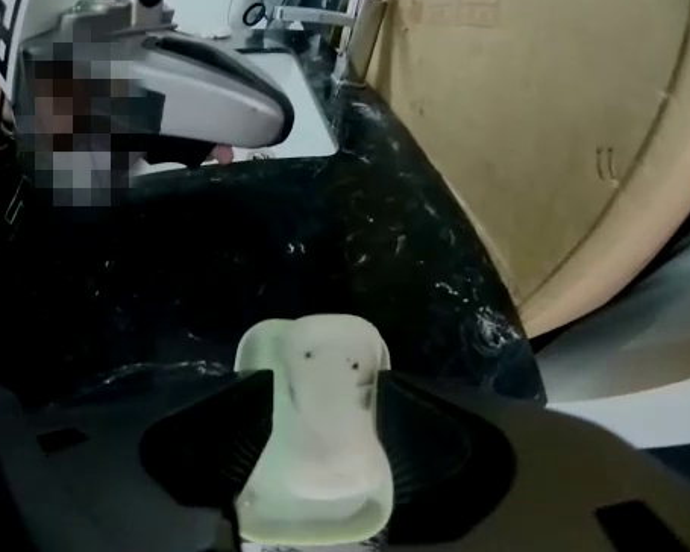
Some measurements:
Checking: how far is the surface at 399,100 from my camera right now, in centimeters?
27.2 cm
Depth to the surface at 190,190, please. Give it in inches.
6.3 in
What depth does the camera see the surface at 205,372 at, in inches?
4.6 in
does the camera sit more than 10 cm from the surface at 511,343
yep
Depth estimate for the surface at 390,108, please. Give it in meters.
0.294 m
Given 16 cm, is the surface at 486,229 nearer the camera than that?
nope
